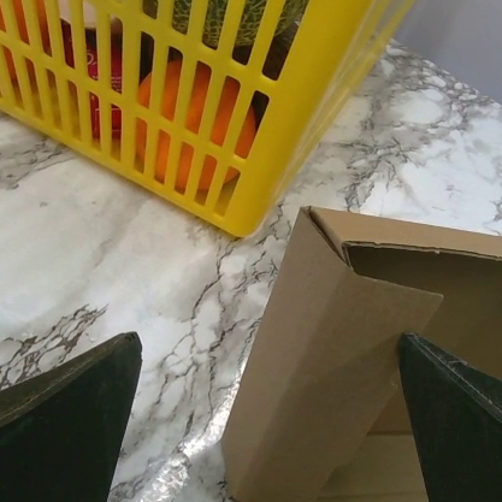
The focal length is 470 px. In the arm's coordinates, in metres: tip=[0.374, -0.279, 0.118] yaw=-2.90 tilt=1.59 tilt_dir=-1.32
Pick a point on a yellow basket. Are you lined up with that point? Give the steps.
Yellow basket: at (3, 45)
Going straight down, the gripper lands at: (230, 423)
Offset right in the picture ≈ -0.149 m
Offset up in the picture ≈ 0.183 m
Picture right, in the arm's axes = (cos(yaw), sin(yaw)) = (cos(-2.90), sin(-2.90)) = (-0.971, -0.239)
Picture up, in the arm's axes = (-sin(yaw), cos(yaw)) = (0.239, -0.971)
Move = offset right × picture right + offset up × picture up = -0.149 × (-0.971, -0.239) + 0.183 × (0.239, -0.971) = (0.188, -0.142) m
Target = tip + move = (0.374, -0.279) + (0.188, -0.142) = (0.562, -0.421) m
Distance to move = √(0.188² + (-0.142)²) = 0.236 m
Lined up (within 0.02 m)? 0.236 ≥ 0.02, so no
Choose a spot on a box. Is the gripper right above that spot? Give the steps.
Box: at (318, 444)
Going straight down, the gripper lands at: (230, 423)
Offset right in the picture ≈ 0.030 m
Offset up in the picture ≈ -0.013 m
Picture right, in the arm's axes = (cos(yaw), sin(yaw)) = (cos(-2.90), sin(-2.90)) = (-0.971, -0.239)
Picture up, in the arm's axes = (-sin(yaw), cos(yaw)) = (0.239, -0.971)
Move = offset right × picture right + offset up × picture up = 0.030 × (-0.971, -0.239) + (-0.013) × (0.239, -0.971) = (-0.032, 0.005) m
Target = tip + move = (0.374, -0.279) + (-0.032, 0.005) = (0.342, -0.274) m
Distance to move = √((-0.032)² + 0.005²) = 0.032 m
Lined up (within 0.02 m)? 0.032 ≥ 0.02, so no
